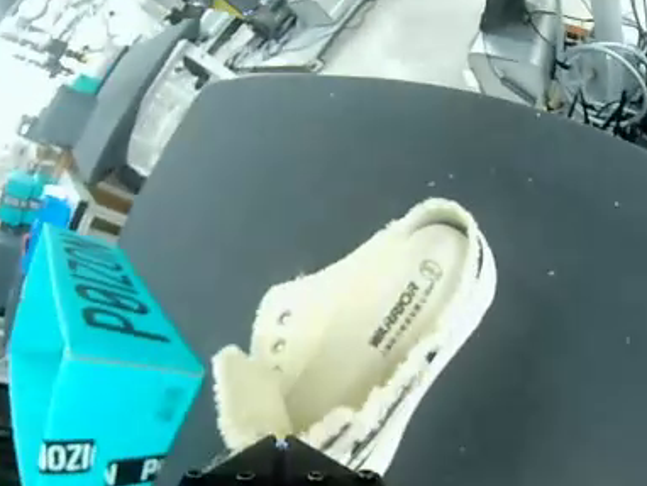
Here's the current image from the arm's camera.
How far off is the spot at <368, 176> from the spot at <498, 202>? (in cm) Answer in a sentence.
My estimate is 12.1 cm.

Work out how far the spot at <368, 176> is from the camera's viewpoint. (in cm) Tell me briefly.
About 32.3 cm from the camera.

What's the camera's distance to the spot at <370, 359>? (in cm) Tell me briefly.
22.5 cm.

